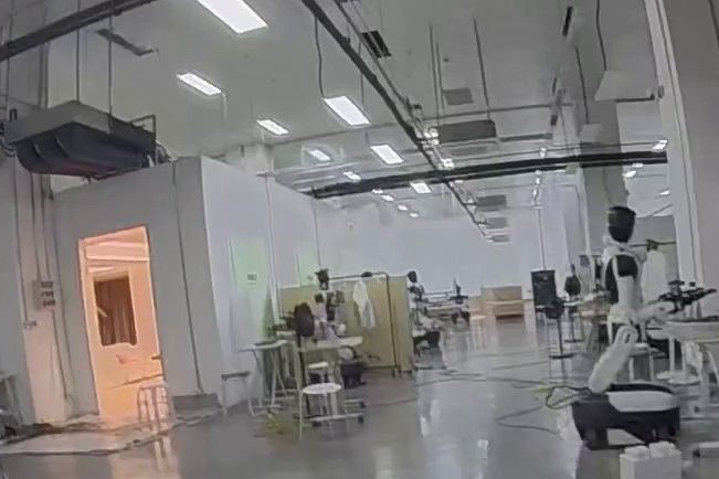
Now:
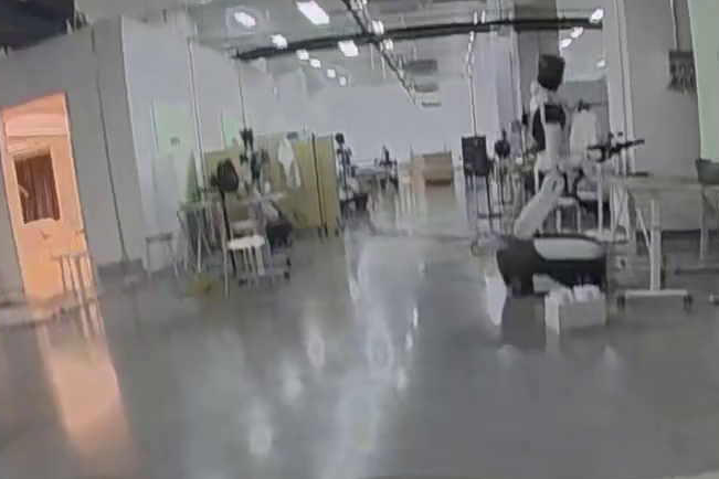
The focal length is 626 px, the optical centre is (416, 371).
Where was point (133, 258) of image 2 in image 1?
[208, 393]
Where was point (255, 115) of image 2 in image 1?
[330, 252]
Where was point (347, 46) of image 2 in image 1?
[418, 184]
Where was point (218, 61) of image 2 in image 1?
[293, 198]
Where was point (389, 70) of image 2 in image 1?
[459, 205]
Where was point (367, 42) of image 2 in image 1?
[437, 180]
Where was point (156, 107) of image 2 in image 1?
[234, 244]
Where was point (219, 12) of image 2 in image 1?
[294, 149]
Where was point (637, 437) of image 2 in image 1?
out of view
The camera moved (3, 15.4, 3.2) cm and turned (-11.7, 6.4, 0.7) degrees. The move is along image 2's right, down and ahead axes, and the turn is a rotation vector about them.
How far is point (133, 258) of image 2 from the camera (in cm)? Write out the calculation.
Match in image 1: (208, 393)
Lens distortion: too large to triangulate
Estimated depth ~ 619.0 cm
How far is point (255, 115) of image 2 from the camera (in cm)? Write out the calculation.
Match in image 1: (330, 252)
Lens distortion: too large to triangulate
Estimated depth ~ 658.5 cm
